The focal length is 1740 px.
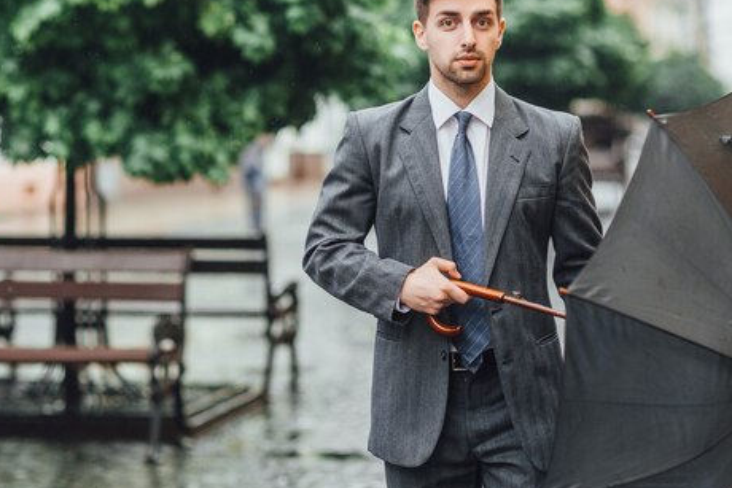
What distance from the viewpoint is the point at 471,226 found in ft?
12.7

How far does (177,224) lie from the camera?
2816 cm

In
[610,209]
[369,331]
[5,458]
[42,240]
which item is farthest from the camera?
[610,209]

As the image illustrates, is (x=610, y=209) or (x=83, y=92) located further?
(x=610, y=209)

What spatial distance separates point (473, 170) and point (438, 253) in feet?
0.66

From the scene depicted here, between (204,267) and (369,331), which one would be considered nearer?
(204,267)

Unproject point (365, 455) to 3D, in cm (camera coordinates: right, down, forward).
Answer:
(0, 106, 868)

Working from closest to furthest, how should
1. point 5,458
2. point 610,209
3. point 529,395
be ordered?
1. point 529,395
2. point 5,458
3. point 610,209

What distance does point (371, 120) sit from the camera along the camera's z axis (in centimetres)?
401

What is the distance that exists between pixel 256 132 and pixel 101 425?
177 centimetres

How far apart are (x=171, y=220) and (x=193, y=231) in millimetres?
2758

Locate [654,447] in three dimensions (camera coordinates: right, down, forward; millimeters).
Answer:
(591, 417, 3573)

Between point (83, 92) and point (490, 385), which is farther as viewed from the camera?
point (83, 92)

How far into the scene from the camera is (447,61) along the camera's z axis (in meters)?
3.82

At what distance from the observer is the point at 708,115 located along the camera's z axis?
3.74 metres

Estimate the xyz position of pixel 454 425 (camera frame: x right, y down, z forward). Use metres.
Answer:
(0.20, 0.40, 3.86)

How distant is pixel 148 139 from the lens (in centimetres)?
896

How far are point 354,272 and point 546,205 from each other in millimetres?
464

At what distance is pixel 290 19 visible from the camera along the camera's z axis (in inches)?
359

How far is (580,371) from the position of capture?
11.7ft

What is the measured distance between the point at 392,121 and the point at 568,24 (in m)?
21.5

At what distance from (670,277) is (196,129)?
5752 mm

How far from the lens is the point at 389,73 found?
10006mm
